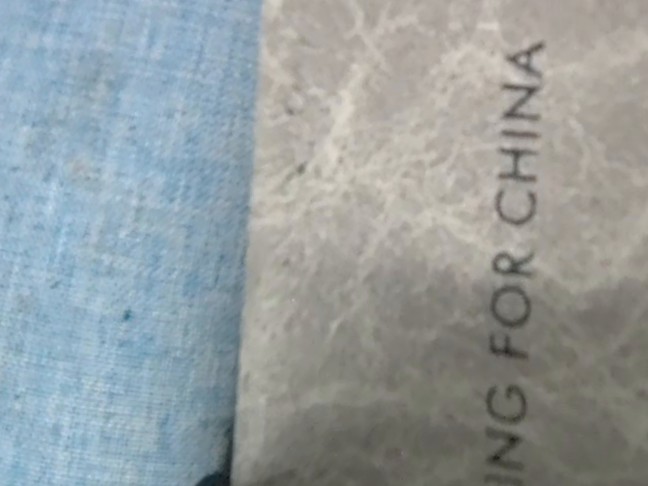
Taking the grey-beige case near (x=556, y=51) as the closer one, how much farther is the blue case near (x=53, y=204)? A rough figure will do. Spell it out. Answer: forty-one millimetres
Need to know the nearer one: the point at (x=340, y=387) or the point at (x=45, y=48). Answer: the point at (x=340, y=387)
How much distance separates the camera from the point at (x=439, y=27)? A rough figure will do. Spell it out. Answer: seventy millimetres
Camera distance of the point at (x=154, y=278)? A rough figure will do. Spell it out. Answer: one hundred one millimetres
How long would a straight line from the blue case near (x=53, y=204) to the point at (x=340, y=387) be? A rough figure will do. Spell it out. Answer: fifty-two millimetres
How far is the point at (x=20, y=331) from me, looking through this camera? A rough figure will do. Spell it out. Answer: one hundred ten millimetres
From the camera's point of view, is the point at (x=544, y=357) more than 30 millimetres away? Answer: yep
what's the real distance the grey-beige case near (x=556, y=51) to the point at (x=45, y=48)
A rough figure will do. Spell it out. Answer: seventy-eight millimetres
